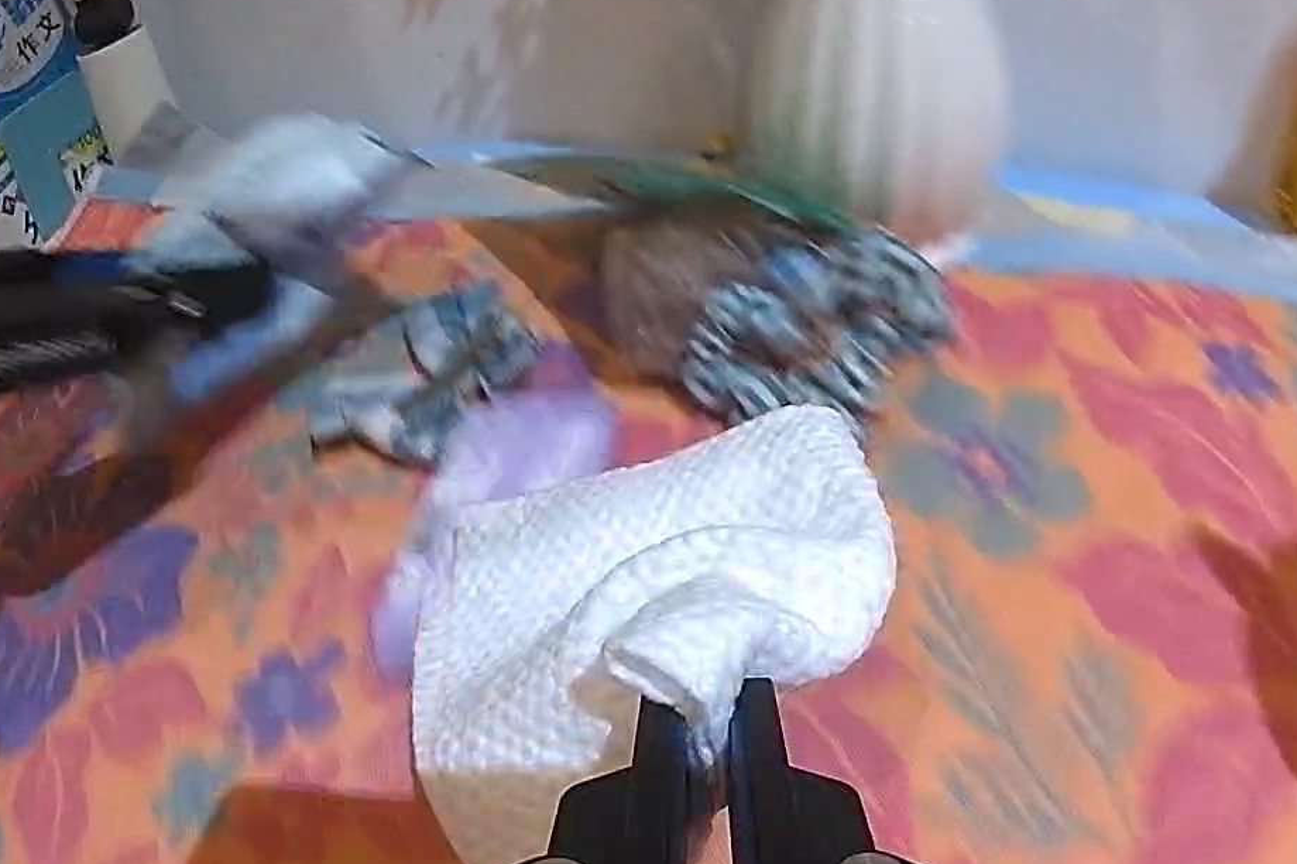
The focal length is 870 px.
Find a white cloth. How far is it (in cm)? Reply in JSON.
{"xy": [669, 569], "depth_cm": 13.8}
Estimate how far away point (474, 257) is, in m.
0.33
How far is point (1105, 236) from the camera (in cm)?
32.0
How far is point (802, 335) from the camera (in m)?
0.22
